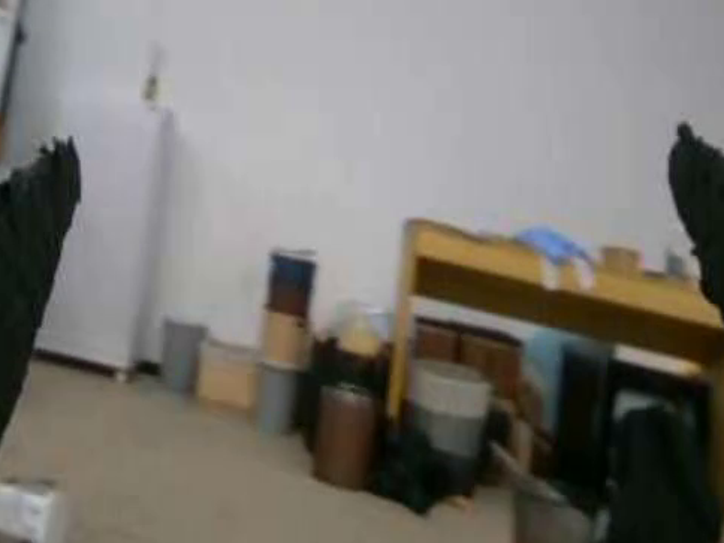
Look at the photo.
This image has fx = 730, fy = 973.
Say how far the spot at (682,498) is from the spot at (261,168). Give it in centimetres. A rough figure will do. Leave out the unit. 230
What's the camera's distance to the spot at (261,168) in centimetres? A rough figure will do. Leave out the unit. 387
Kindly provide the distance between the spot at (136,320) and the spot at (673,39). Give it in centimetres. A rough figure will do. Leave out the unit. 316
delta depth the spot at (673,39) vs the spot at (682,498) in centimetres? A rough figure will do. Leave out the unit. 157
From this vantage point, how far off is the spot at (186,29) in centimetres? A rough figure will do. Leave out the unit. 383
